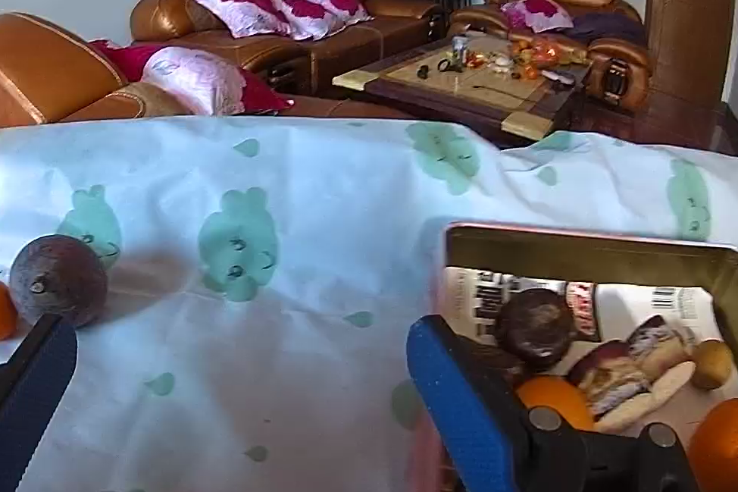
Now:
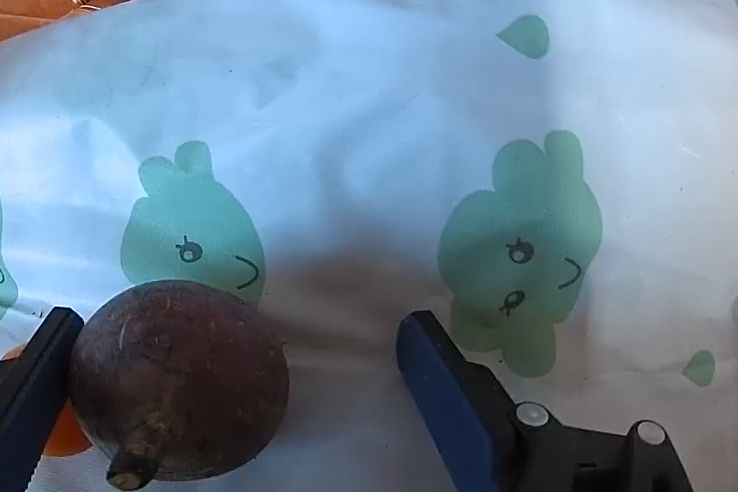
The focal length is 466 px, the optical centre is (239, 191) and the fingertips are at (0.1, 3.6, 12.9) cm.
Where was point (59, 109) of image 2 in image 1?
[40, 163]
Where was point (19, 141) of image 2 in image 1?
[14, 176]
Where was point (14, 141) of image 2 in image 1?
[11, 176]
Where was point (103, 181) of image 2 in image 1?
[53, 201]
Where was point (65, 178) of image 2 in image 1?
[35, 197]
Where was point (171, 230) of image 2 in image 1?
[81, 227]
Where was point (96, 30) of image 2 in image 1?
[64, 132]
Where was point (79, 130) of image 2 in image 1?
[47, 174]
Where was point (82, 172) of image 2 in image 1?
[44, 195]
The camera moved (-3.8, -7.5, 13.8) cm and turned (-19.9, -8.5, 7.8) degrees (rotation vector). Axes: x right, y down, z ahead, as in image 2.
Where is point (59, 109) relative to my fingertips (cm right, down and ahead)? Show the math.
Match in image 1: (40, 163)
Lens distortion: small
Without the rotation = (40, 163) rotated by (19.9, 8.5, -7.8) degrees = (93, 21)
Parallax in y = 21 - 109 = -88 px
Pixels from centre = 21 - 191 = -170 px
Depth = (focal length * move down - pixels from centre * move ahead) / parallax = (466 * (-7.5) - (-170) * 13.8) / (-88) = (-3495 - (-2346)) / (-88) = -1149 / (-88) = 13.1 cm
Right of the camera: about -5.4 cm
Down from the camera: about -2.5 cm
Offset = (right, down, depth) - fingertips = (-5.4, -2.5, 13.1) - (0.1, 3.6, 12.9) = (-5.5, -6.1, 0.2) cm
If I closed now, would that point be between the fingertips? no
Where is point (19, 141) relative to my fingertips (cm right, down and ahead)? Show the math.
Match in image 1: (14, 176)
Lens distortion: too large to triangulate
Depth by eye: about 14.9 cm
Right of the camera: about -7.7 cm
Down from the camera: about -1.8 cm
Offset = (right, down, depth) - fingertips = (-7.7, -1.8, 14.9) - (0.1, 3.6, 12.9) = (-7.8, -5.4, 2.0) cm
If I closed now, would that point be between the fingertips? no
